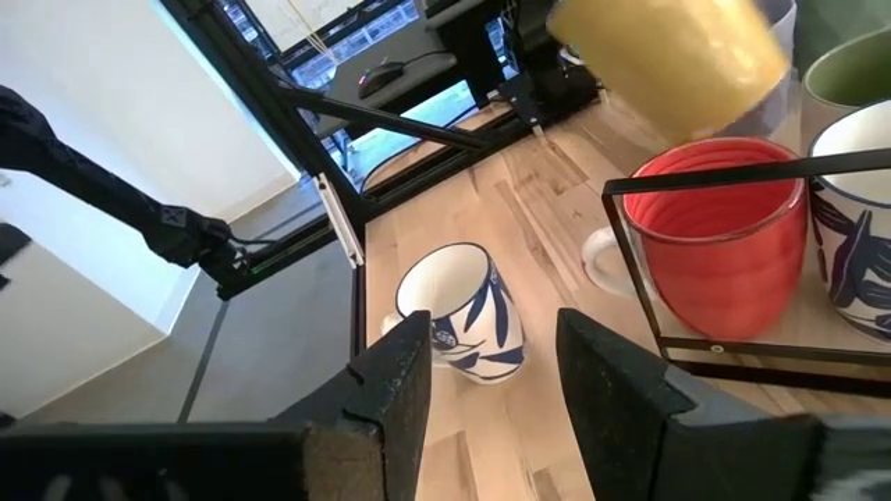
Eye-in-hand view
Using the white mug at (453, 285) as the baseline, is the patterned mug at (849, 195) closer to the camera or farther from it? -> closer
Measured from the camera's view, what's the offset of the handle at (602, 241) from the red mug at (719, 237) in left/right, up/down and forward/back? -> left: 0.039 m, down: 0.001 m, forward: 0.052 m
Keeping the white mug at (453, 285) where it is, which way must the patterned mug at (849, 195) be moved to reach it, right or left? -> left
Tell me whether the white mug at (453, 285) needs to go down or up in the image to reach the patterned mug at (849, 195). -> up
